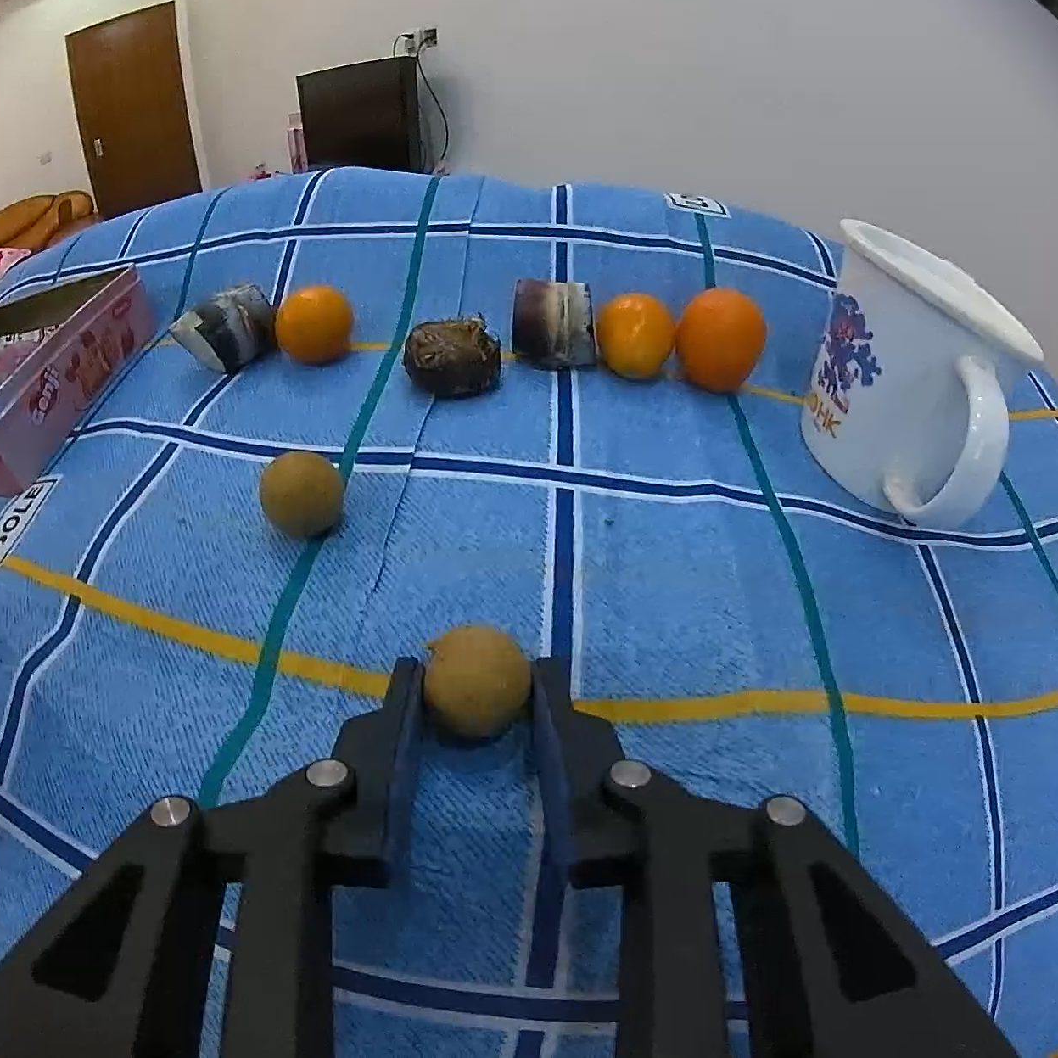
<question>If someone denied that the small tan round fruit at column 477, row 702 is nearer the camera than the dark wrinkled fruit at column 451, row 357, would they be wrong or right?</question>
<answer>wrong</answer>
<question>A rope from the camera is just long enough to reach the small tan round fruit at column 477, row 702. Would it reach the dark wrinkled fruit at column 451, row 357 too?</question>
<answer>no</answer>
